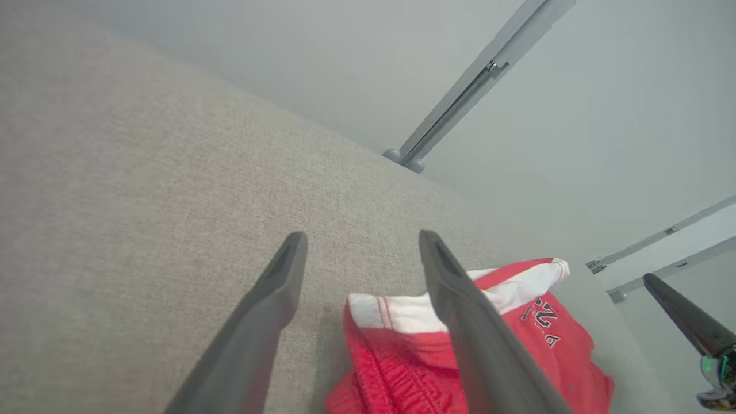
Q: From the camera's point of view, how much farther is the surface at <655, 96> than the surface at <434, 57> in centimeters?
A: 7.6 centimeters
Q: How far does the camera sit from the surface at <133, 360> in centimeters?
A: 10.6 centimeters
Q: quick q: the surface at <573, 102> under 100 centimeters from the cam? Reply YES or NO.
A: YES
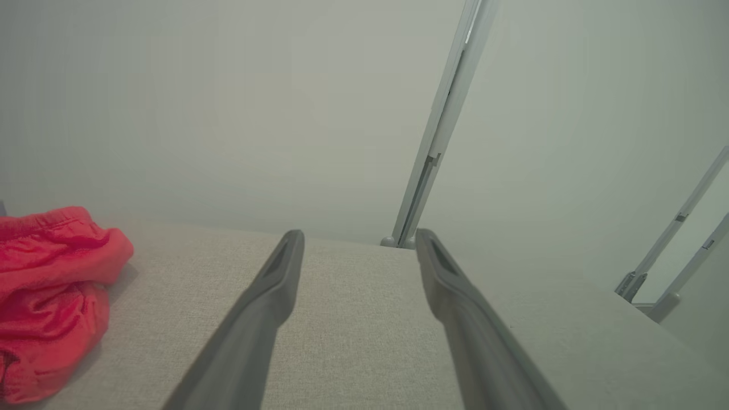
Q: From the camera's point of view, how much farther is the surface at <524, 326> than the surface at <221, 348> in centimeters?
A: 30.3 centimeters
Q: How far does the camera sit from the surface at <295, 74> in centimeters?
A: 56.2 centimeters
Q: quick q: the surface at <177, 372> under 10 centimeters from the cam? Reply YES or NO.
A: NO
